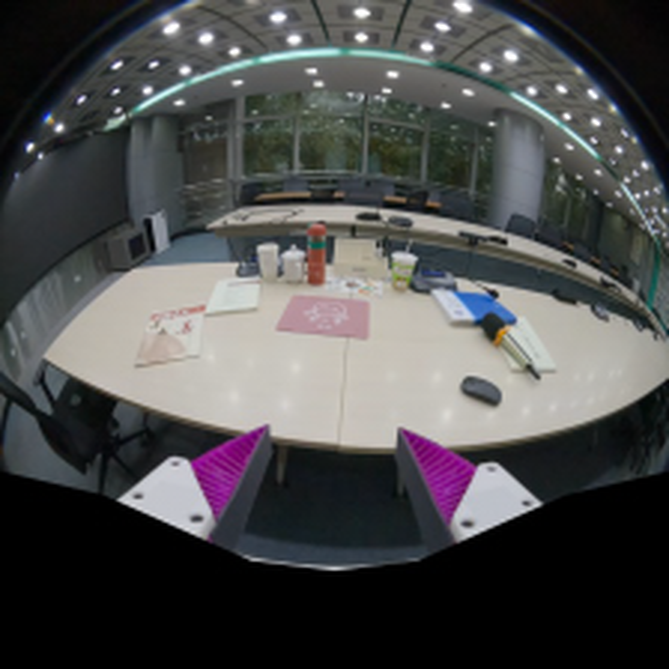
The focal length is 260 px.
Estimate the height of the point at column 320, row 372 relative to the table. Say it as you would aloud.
zero centimetres
